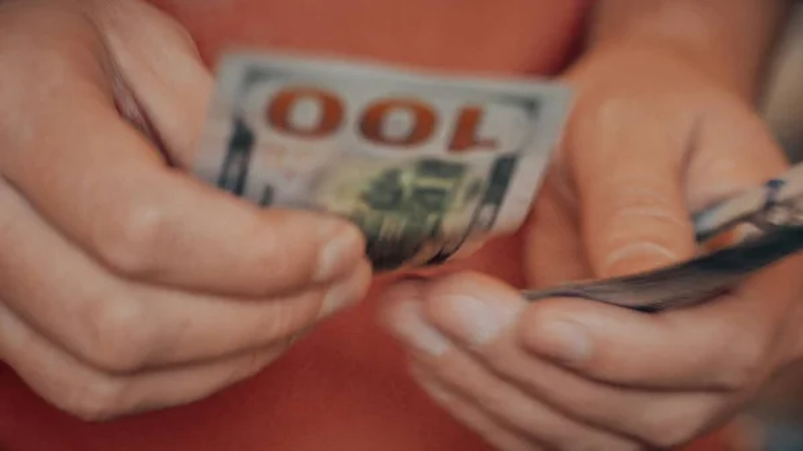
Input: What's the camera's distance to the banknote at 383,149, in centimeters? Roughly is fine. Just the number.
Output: 27
